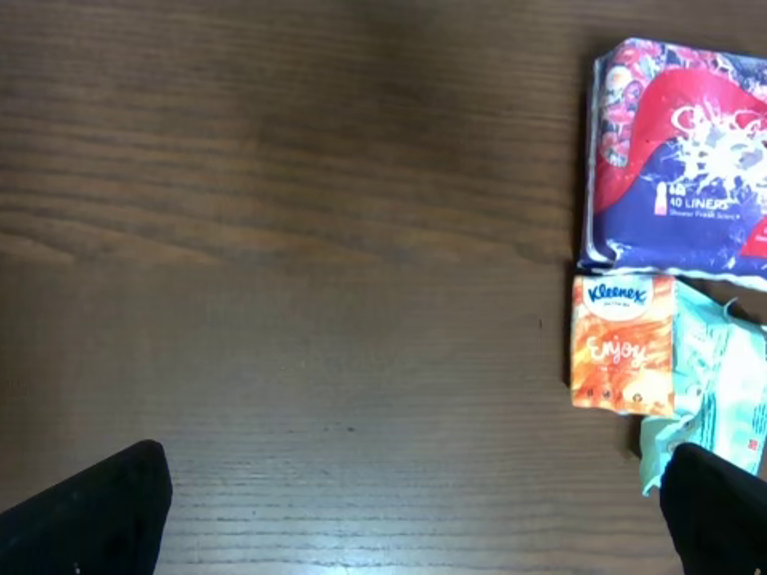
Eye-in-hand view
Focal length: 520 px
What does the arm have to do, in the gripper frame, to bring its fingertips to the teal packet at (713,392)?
167 mm right; 105 mm down; 161 mm forward.
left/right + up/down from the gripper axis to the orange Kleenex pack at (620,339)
112 mm right; 75 mm down.
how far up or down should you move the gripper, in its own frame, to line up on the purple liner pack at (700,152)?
19 mm up.
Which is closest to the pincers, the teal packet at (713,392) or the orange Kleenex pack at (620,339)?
The orange Kleenex pack.
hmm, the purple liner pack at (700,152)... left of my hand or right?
Right.
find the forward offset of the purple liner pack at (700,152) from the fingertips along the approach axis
198 mm.
